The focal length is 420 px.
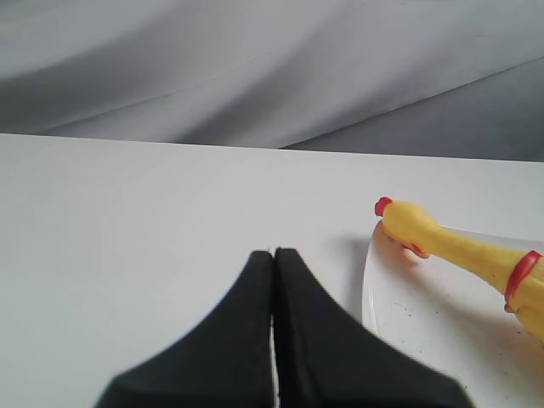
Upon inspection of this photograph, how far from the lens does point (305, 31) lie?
0.646 m

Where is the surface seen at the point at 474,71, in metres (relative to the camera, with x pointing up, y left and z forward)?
(0.183, -0.331, 0.682)

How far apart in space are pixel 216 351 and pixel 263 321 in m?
0.014

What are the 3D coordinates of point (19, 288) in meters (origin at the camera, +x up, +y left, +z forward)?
(-0.088, 0.212, 0.358)

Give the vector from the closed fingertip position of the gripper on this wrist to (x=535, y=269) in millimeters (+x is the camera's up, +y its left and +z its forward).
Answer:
(-25, -178, 166)

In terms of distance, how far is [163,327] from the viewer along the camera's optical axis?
13.00 inches

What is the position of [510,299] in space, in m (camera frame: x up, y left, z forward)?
(-0.080, -0.168, 0.296)

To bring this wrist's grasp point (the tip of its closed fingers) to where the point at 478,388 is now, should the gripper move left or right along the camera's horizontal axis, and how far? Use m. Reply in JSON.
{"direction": "right", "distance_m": 0.140}

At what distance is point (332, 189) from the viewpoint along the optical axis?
497 mm

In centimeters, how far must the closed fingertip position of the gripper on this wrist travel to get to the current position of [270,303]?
3.1

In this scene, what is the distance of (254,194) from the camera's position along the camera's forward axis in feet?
1.594

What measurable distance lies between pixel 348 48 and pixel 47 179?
46.7cm

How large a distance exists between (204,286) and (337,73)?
442 mm

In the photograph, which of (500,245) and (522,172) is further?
(522,172)

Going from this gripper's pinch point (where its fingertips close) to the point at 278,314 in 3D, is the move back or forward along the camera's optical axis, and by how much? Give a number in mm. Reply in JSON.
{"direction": "back", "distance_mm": 21}

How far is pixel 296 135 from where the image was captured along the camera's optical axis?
72.6cm

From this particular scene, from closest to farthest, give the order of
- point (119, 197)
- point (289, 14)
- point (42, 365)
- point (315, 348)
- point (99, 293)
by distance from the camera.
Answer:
point (315, 348)
point (42, 365)
point (99, 293)
point (119, 197)
point (289, 14)

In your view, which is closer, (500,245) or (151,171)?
(500,245)

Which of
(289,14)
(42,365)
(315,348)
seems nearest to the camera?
(315,348)

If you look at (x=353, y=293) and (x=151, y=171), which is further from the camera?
(x=151, y=171)

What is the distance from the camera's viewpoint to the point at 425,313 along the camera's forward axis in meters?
0.346

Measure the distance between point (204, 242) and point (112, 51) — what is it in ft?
1.380

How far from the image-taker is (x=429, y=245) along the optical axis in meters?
0.352

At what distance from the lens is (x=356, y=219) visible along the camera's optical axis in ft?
1.471

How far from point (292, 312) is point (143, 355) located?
0.267 metres

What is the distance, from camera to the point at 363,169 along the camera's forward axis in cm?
54.0

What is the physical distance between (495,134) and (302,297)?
2.469ft
